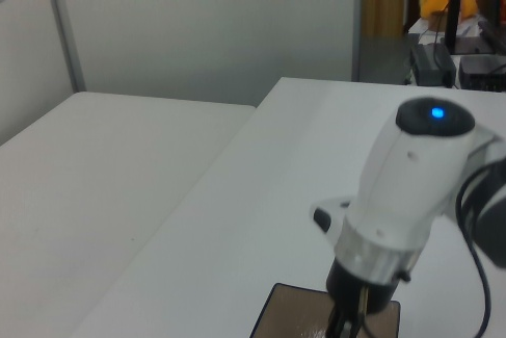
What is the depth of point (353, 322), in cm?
69.7
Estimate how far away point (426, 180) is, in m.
0.569
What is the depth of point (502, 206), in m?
0.583
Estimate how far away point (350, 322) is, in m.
0.699
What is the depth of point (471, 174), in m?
0.609
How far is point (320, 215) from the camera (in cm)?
69.7
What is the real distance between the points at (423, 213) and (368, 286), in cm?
11.1
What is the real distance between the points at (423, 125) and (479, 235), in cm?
12.8
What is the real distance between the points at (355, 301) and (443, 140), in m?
0.204
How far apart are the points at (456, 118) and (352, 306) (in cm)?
22.6
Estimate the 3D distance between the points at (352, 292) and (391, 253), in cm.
7.3
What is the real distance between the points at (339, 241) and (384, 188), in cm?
9.6
